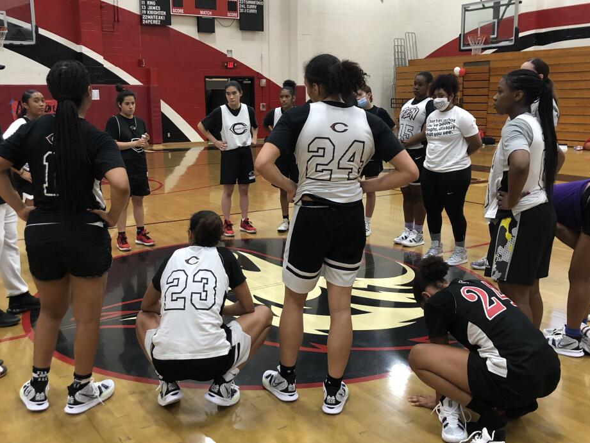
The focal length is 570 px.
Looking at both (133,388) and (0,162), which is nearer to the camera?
(0,162)

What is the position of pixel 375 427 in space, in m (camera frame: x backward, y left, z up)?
(-2.91, -0.41, -1.05)

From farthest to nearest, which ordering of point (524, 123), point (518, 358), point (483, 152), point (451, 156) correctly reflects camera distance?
point (483, 152) → point (451, 156) → point (524, 123) → point (518, 358)

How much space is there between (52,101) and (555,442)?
15204 millimetres

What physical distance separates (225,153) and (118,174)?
4.08 m

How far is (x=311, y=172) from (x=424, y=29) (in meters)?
19.2

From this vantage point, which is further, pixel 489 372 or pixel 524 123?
pixel 524 123

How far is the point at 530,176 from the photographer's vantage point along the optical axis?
3234mm

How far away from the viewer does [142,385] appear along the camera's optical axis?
131 inches

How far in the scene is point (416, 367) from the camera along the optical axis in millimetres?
2865

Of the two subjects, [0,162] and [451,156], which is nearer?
[0,162]

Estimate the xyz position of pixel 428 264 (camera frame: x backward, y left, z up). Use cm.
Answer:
(-284, -66, -21)

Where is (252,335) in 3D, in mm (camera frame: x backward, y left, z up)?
(-3167, 235, -635)

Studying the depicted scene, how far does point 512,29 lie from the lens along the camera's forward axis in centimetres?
1689

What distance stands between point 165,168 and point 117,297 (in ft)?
27.2

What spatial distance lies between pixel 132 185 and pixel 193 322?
3845 millimetres

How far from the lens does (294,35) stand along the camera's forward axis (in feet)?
61.5

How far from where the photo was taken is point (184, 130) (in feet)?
59.3

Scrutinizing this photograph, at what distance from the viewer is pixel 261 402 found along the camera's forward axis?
315 cm

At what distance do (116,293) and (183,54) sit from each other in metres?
13.9

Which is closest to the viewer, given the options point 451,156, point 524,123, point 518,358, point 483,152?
point 518,358

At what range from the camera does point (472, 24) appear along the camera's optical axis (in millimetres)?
17983

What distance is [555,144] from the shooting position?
3.29 meters
